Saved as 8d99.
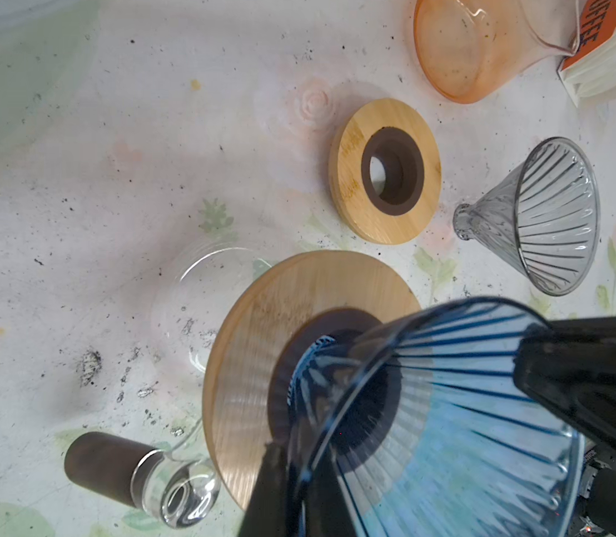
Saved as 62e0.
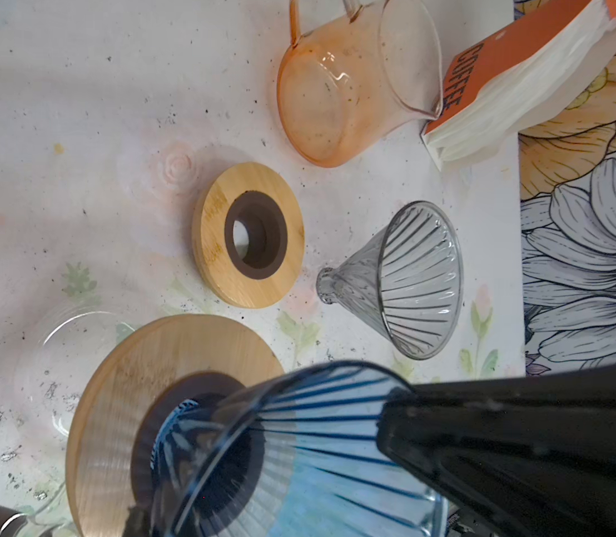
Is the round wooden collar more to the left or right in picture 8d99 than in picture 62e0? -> right
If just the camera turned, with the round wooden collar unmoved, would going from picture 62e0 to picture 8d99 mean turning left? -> yes
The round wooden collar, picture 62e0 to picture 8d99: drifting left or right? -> right
